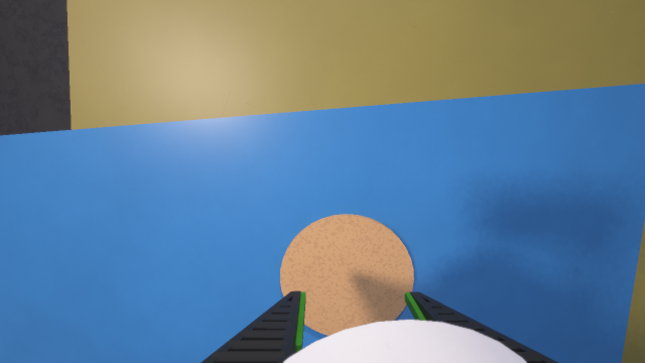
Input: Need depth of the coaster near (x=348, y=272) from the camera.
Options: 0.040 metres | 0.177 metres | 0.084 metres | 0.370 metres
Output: 0.177 metres
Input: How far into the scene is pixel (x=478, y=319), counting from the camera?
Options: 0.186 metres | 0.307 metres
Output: 0.186 metres
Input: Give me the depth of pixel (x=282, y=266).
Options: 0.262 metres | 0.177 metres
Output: 0.177 metres
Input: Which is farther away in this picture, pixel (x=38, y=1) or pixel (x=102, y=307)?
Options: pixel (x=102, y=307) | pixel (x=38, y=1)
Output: pixel (x=38, y=1)
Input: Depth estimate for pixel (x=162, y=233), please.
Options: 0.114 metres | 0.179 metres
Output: 0.179 metres
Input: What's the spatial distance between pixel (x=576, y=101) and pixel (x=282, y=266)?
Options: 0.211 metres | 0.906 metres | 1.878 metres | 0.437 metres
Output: 0.211 metres
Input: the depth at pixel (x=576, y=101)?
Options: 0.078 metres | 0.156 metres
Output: 0.156 metres
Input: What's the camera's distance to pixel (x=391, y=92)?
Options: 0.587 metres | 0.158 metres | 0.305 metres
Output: 0.158 metres
